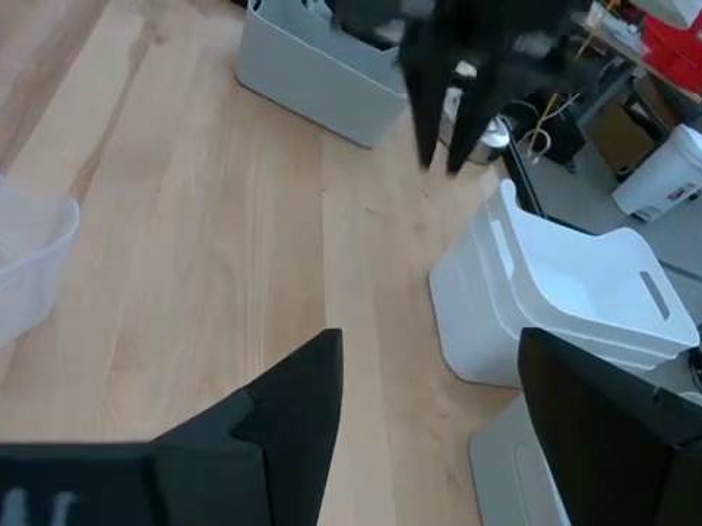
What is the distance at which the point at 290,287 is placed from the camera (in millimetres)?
382

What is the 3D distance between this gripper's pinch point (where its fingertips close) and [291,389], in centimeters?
4.3

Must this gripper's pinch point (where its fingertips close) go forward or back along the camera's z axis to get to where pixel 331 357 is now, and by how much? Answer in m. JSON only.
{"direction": "back", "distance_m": 0.018}

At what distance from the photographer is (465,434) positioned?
368 millimetres

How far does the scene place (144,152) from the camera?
0.401 metres

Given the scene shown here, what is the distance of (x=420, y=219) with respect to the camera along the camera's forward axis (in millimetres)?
511

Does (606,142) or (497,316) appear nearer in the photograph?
(497,316)

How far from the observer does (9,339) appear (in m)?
0.275

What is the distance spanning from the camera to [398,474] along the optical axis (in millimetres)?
325

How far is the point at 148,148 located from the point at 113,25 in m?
0.172

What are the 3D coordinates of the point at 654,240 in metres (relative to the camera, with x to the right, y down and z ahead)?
(1.944, -0.146, 2.910)

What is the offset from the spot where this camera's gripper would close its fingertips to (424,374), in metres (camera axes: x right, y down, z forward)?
(0.043, 0.073, 0.279)

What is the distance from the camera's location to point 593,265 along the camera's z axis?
47.2 centimetres

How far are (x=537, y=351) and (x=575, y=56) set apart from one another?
277mm

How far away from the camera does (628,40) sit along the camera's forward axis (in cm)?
224.6

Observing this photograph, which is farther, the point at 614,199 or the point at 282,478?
the point at 614,199

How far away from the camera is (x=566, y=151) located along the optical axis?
2.856 metres

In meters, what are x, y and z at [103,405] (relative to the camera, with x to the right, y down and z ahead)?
(-0.139, 0.080, 0.275)

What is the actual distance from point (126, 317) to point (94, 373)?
0.132ft

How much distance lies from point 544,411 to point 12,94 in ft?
1.448

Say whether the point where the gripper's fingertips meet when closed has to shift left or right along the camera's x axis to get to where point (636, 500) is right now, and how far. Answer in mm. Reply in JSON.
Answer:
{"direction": "right", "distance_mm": 21}

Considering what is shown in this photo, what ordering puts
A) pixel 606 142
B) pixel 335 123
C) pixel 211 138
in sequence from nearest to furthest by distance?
pixel 211 138, pixel 335 123, pixel 606 142

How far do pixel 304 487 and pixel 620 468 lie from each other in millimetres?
48

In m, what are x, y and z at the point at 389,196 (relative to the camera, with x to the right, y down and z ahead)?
(0.042, -0.071, 0.512)

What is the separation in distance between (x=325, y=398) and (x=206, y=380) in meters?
0.244

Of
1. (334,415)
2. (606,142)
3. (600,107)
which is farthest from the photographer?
(606,142)

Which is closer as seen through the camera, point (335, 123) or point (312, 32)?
point (335, 123)
